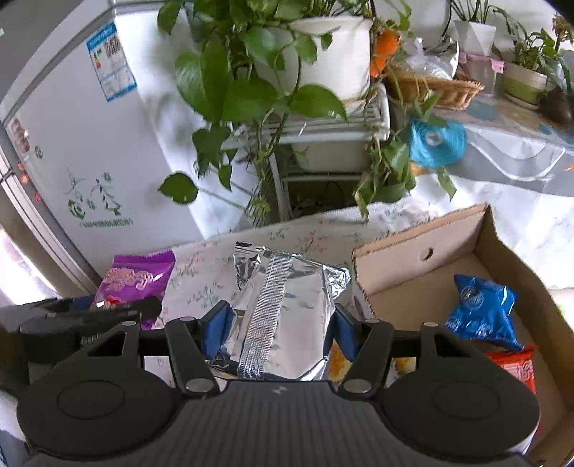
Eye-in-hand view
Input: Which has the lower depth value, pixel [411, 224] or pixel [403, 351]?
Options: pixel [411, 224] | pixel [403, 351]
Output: pixel [403, 351]
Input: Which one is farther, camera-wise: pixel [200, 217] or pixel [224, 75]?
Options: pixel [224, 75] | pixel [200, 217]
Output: pixel [200, 217]
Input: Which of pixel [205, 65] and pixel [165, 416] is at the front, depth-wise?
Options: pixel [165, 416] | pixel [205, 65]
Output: pixel [165, 416]
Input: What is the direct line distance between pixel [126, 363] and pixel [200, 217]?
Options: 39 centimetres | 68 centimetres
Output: 39 centimetres
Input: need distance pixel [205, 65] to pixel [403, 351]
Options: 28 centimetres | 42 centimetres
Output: 28 centimetres
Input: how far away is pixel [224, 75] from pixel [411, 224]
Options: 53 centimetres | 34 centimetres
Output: 34 centimetres
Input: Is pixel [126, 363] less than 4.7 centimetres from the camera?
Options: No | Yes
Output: No
